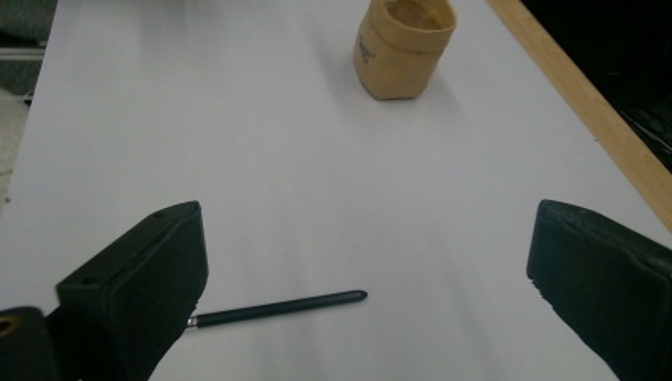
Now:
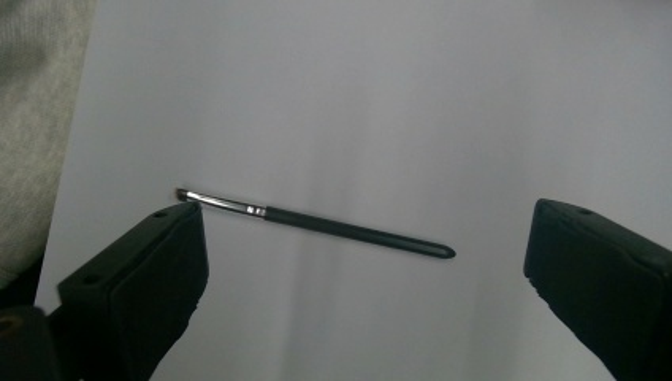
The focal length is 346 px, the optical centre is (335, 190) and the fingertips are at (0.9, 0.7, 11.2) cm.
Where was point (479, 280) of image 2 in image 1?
[395, 308]
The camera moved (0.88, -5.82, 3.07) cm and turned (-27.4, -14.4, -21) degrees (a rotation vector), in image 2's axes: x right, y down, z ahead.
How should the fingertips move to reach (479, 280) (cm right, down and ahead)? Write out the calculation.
Match in image 1: (395, 308)
Lens distortion: small
Without the rotation = (395, 308) rotated by (27.4, 14.4, 21) degrees = (466, 173)
Parallax in y = 173 - 280 = -107 px
Pixels from centre = 173 - 190 = -17 px
Depth = (focal length * move down - pixels from centre * move ahead) / parallax = (346 * (-5.82) - (-17) * 3.07) / (-107) = (-2013.72 - (-52.19)) / (-107) = -1961.53 / (-107) = 18.3 cm
Right of the camera = (x - centre x) * depth / focal length = (479 - 335) * 18.3 / 346 = 7.6 cm
Down from the camera = (y - centre y) * depth / focal length = (280 - 190) * 18.3 / 346 = 4.8 cm
From the fingertips = (right, down, depth) - fingertips = (7.6, 4.8, 18.3) - (0.9, 0.7, 11.2) = (6.7, 4.1, 7.1) cm
Between the fingers? no
